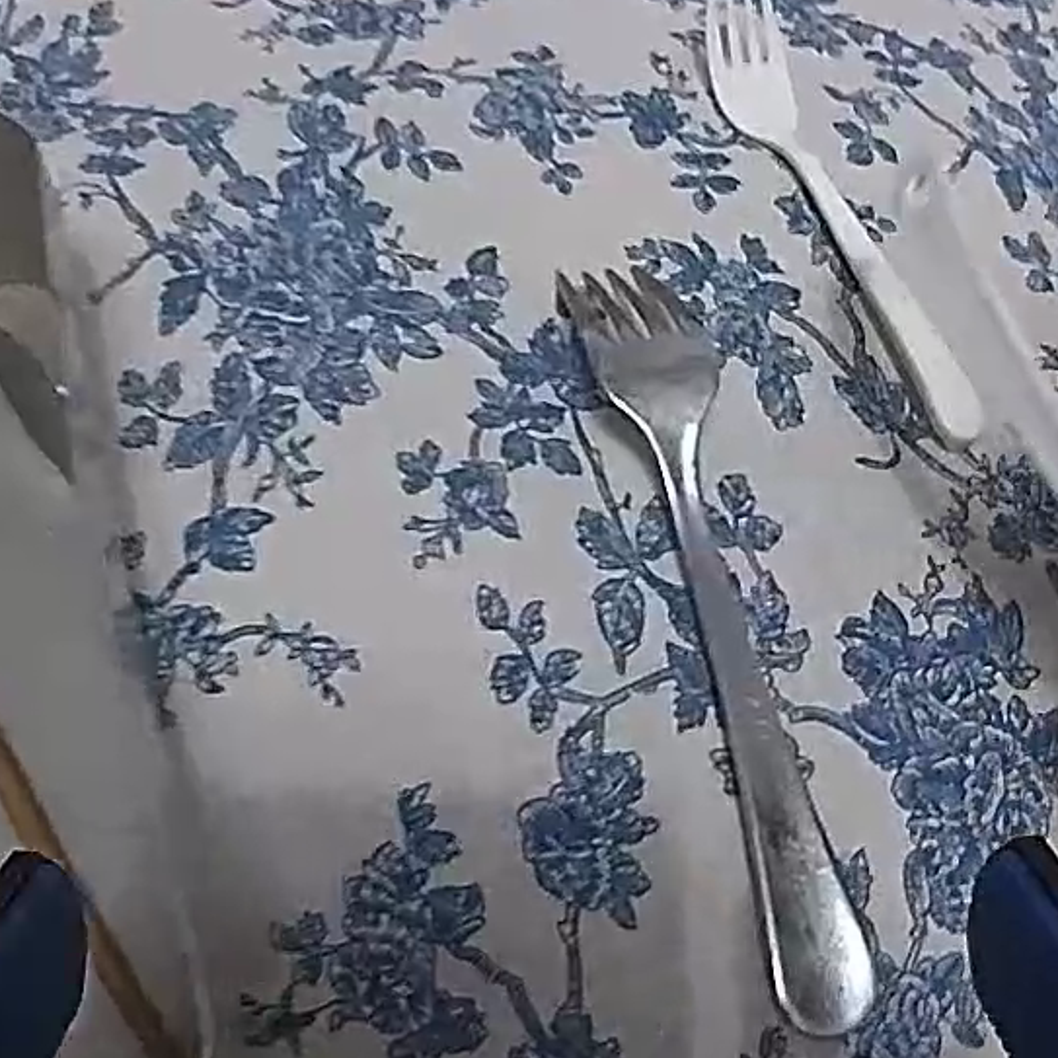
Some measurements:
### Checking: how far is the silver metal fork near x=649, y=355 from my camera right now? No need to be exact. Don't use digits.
twenty-seven centimetres

